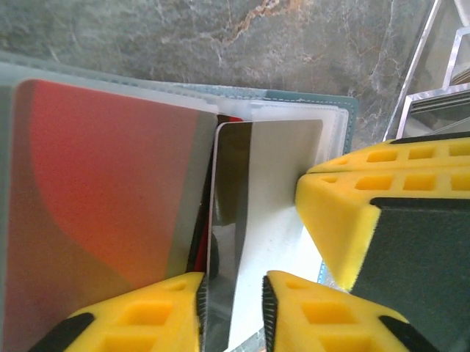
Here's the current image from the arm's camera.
**If I tell a helper to swap the silver card at (279,183) with the red card at (103,183), in which direction would they carry the silver card at (279,183) across the image, left or right?**
left

**To correct an aim that landed on the red card at (103,183) when the silver card at (279,183) was the target, which way in the image should it move, right or left?**
right

